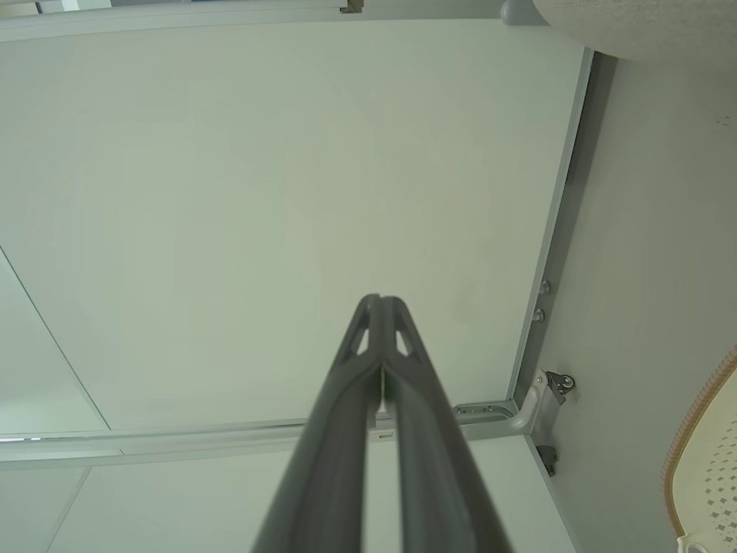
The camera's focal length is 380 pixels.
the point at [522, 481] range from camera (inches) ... 34.3
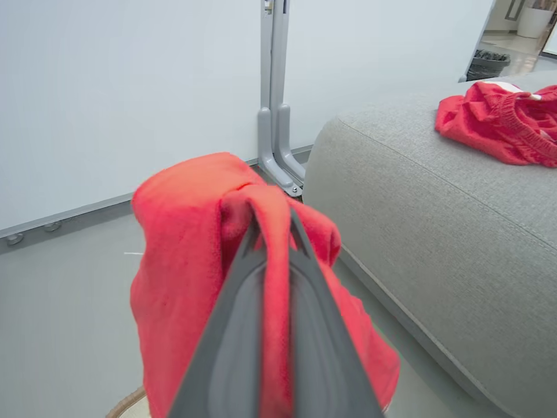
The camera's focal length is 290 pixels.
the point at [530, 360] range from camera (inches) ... 12.7
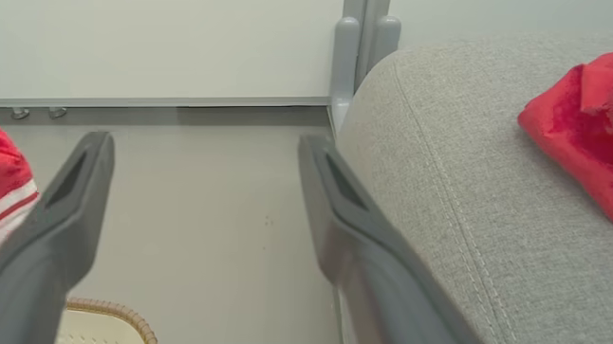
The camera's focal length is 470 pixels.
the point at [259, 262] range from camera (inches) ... 27.2
